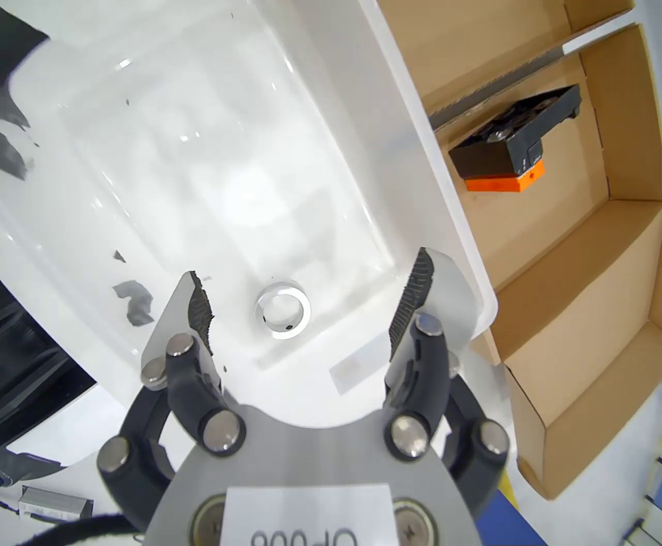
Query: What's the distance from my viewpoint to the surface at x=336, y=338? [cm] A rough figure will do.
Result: 25
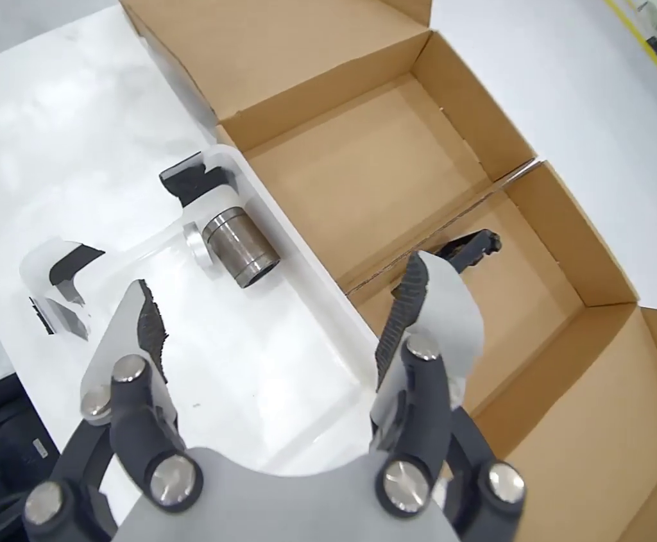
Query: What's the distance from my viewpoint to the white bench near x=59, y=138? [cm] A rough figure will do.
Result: 32
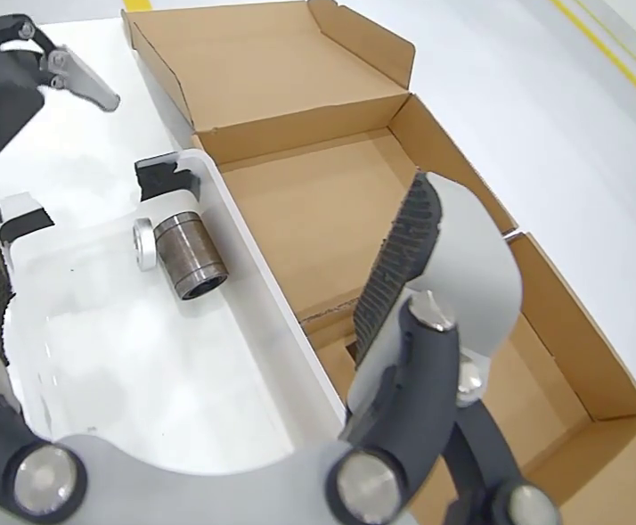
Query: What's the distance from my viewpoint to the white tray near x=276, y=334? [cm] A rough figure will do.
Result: 37
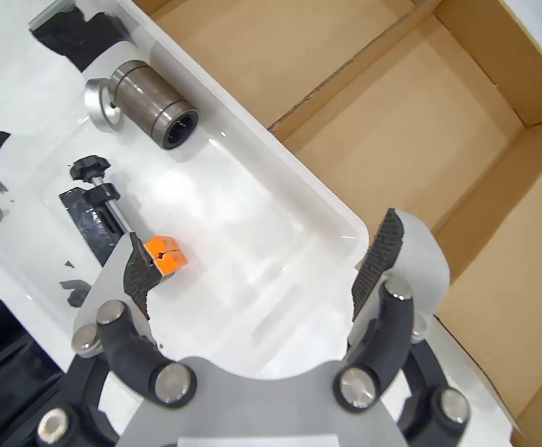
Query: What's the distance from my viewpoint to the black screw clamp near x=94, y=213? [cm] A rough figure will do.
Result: 20
